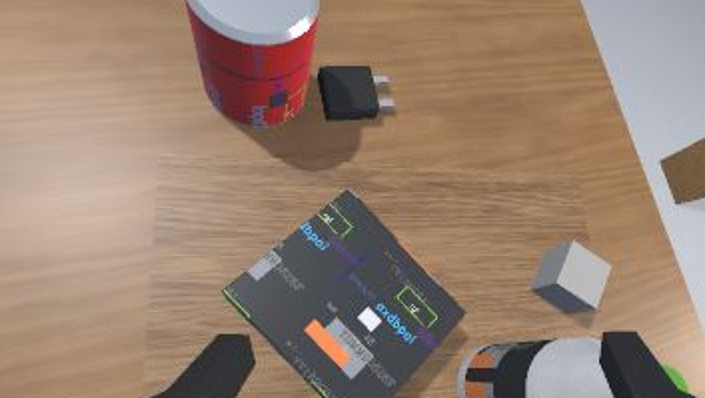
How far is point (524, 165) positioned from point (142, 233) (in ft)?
1.01

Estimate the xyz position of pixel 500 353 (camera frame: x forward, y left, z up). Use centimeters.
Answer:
(29.6, -10.0, -10.3)

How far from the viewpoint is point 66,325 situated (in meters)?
0.32

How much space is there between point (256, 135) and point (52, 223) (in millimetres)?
138

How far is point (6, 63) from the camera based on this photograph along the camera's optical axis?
0.37 metres

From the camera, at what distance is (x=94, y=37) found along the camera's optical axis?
0.39 metres

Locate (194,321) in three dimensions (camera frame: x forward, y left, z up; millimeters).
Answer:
(329, 98, -81)

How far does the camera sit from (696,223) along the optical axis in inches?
61.14

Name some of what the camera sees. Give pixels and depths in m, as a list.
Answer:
- cube [572,279]: 0.337 m
- bottle [546,393]: 0.222 m
- box [346,309]: 0.303 m
- can [252,27]: 0.281 m

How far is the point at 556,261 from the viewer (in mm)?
356

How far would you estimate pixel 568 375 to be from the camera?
217mm

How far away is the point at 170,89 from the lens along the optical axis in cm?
38.1

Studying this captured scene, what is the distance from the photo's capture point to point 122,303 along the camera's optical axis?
32.9 cm
